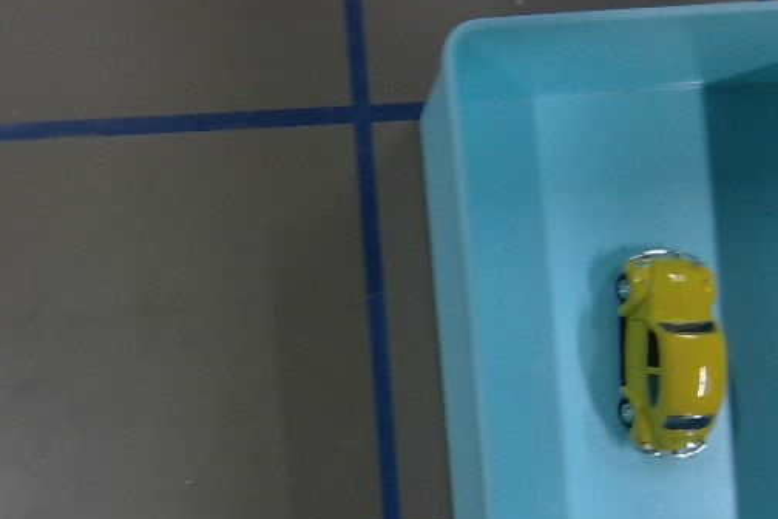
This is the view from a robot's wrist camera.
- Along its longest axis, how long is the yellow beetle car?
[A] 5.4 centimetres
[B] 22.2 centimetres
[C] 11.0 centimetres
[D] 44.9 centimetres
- [C]
